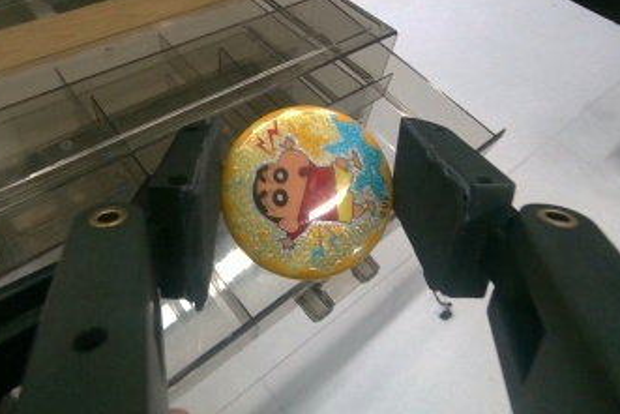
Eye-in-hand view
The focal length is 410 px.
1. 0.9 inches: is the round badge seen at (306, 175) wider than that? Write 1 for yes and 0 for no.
1
